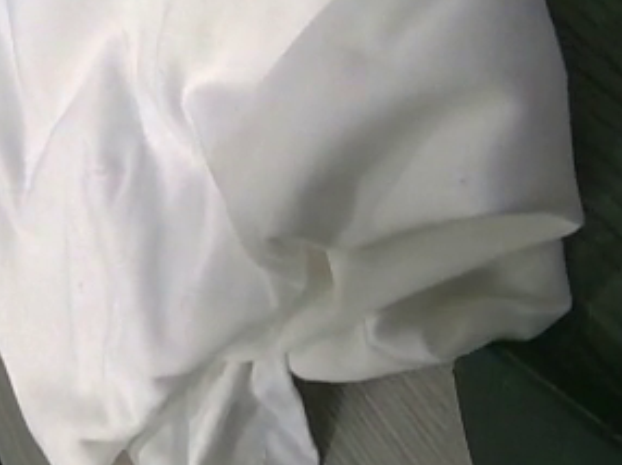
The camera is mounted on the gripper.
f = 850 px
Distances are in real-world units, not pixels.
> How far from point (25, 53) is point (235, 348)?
roughly 9.8 centimeters
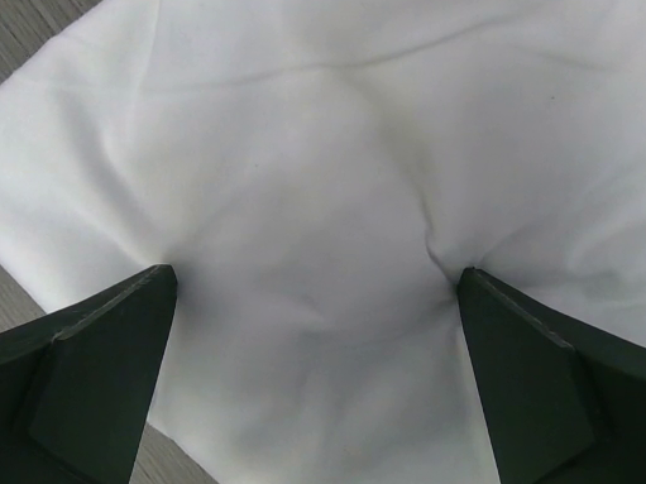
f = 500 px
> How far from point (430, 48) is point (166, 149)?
roughly 7.5 centimeters
